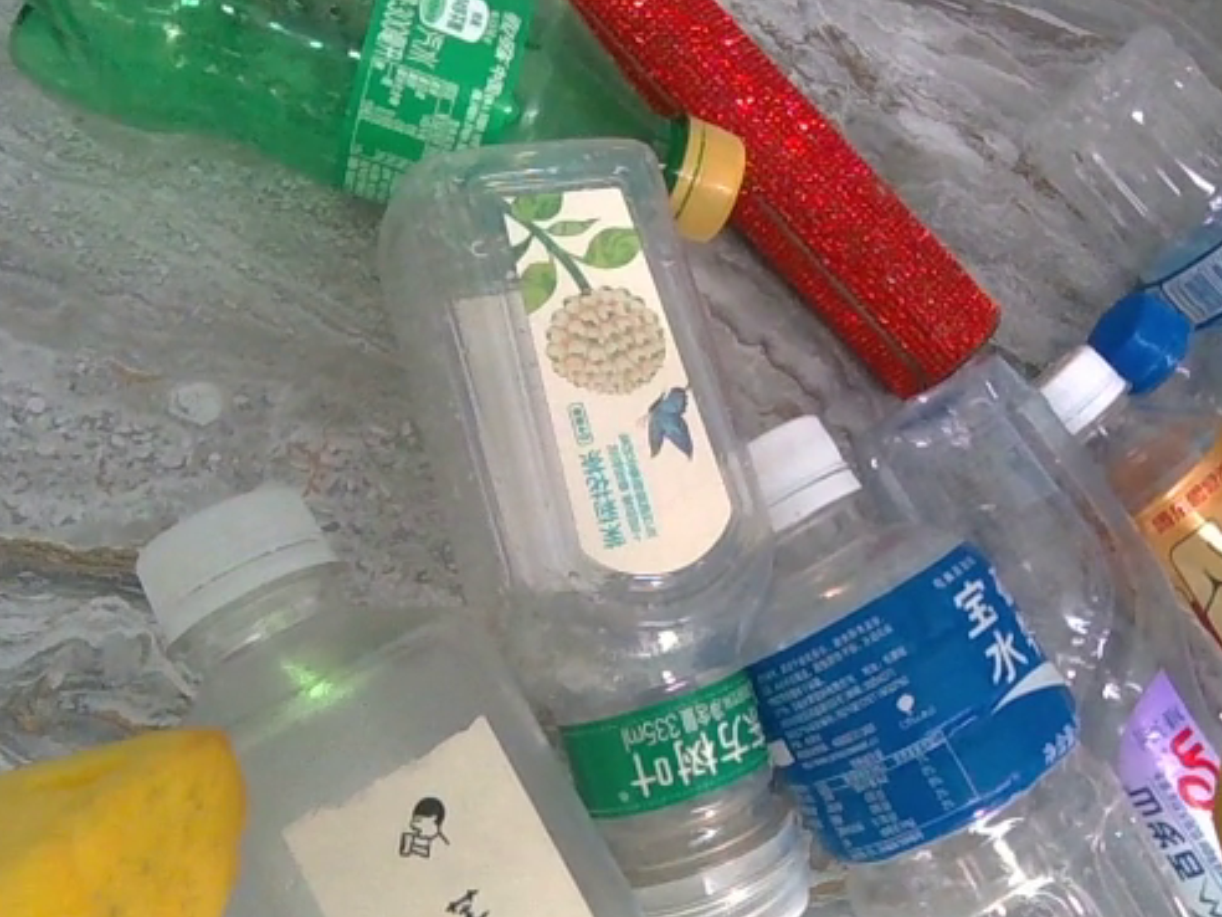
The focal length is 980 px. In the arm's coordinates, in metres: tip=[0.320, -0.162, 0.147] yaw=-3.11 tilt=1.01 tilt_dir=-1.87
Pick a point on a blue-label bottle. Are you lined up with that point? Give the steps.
Blue-label bottle: at (910, 711)
Spot straight below the gripper: (517, 833)
Offset right in the image ≈ 0.076 m
Offset up in the image ≈ 0.025 m
Image right, in the arm's axes = (cos(yaw), sin(yaw)) = (cos(-3.11), sin(-3.11)) = (-1.000, -0.032)
Image up, in the arm's axes = (-sin(yaw), cos(yaw)) = (0.032, -1.000)
Move = offset right * image right + offset up * image up = 0.076 * (-1.000, -0.032) + 0.025 * (0.032, -1.000) = (-0.075, -0.027) m
Goal = tip + move = (0.320, -0.162) + (-0.075, -0.027) = (0.245, -0.189) m
Distance to move = sqrt((-0.075)^2 + (-0.027)^2) = 0.080 m
Lined up (within 0.02 m)? 0.080 >= 0.02, so no
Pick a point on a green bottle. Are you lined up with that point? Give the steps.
Green bottle: at (279, 3)
Spot straight below the gripper: (517, 833)
Offset right in the image ≈ -0.064 m
Offset up in the image ≈ 0.152 m
Image right, in the arm's axes = (cos(yaw), sin(yaw)) = (cos(-3.11), sin(-3.11)) = (-1.000, -0.032)
Image up, in the arm's axes = (-sin(yaw), cos(yaw)) = (0.032, -1.000)
Move = offset right * image right + offset up * image up = -0.064 * (-1.000, -0.032) + 0.152 * (0.032, -1.000) = (0.069, -0.150) m
Goal = tip + move = (0.320, -0.162) + (0.069, -0.150) = (0.389, -0.312) m
Distance to move = sqrt(0.069^2 + (-0.150)^2) = 0.165 m
Lined up (within 0.02 m)? 0.165 >= 0.02, so no
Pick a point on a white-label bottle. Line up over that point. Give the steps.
White-label bottle: at (376, 813)
Spot straight below the gripper: (517, 833)
Offset right in the image ≈ -0.022 m
Offset up in the image ≈ 0.002 m
Image right, in the arm's axes = (cos(yaw), sin(yaw)) = (cos(-3.11), sin(-3.11)) = (-1.000, -0.032)
Image up, in the arm's axes = (-sin(yaw), cos(yaw)) = (0.032, -1.000)
Move = offset right * image right + offset up * image up = -0.022 * (-1.000, -0.032) + 0.002 * (0.032, -1.000) = (0.022, -0.001) m
Goal = tip + move = (0.320, -0.162) + (0.022, -0.001) = (0.342, -0.163) m
Distance to move = sqrt(0.022^2 + (-0.001)^2) = 0.022 m
Lined up before the move (within 0.02 m)? 0.022 >= 0.02, so no
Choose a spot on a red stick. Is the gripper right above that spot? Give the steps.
Red stick: at (746, 127)
Spot straight below the gripper: (517, 833)
Offset right in the image ≈ 0.052 m
Offset up in the image ≈ 0.180 m
Image right, in the arm's axes = (cos(yaw), sin(yaw)) = (cos(-3.11), sin(-3.11)) = (-1.000, -0.032)
Image up, in the arm's axes = (-sin(yaw), cos(yaw)) = (0.032, -1.000)
Move = offset right * image right + offset up * image up = 0.052 * (-1.000, -0.032) + 0.180 * (0.032, -1.000) = (-0.046, -0.182) m
Goal = tip + move = (0.320, -0.162) + (-0.046, -0.182) = (0.274, -0.344) m
Distance to move = sqrt((-0.046)^2 + (-0.182)^2) = 0.188 m
Lined up (within 0.02 m)? 0.188 >= 0.02, so no
